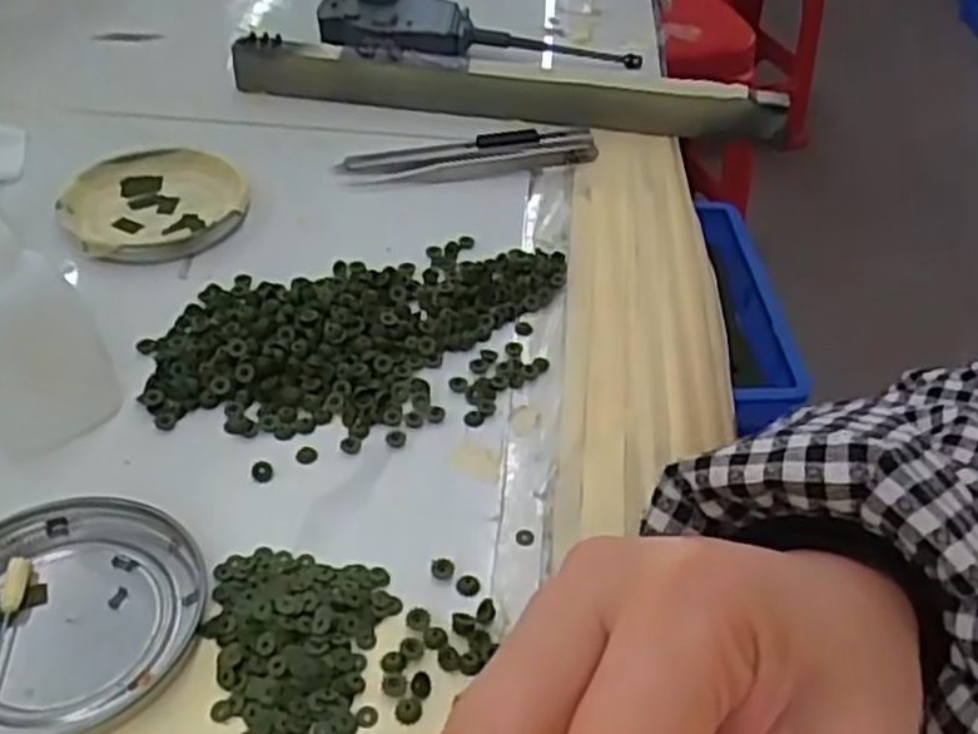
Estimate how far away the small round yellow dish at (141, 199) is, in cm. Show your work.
Opposite edges: (57, 217), (249, 188)
Real size ≈ 8.9 cm
Size in pixels = √((249 − 57)² + (217 − 188)²) = 194 px
Focal length ≈ 920 px
Distance from the camera = focal length × real size ÷ size in pixels = 920 × 8.9 ÷ 194 = 42.2 cm
